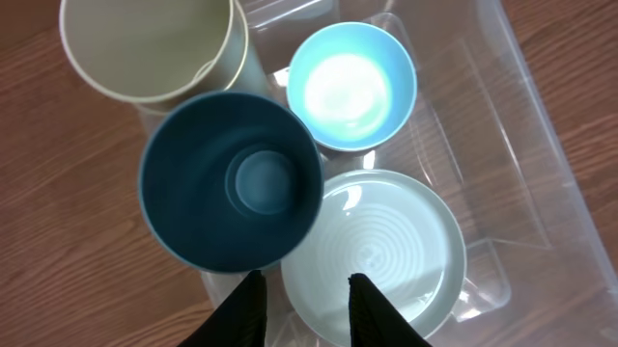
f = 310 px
The sideways correction needed to align the end effector with the blue cup at x=196, y=192 is 3.0 inches left.
The sideways correction needed to align the end effector with the container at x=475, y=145 is 6.7 inches right.
The sideways correction needed to align the end effector with the small light-blue round bowl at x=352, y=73 is 1.7 inches right.
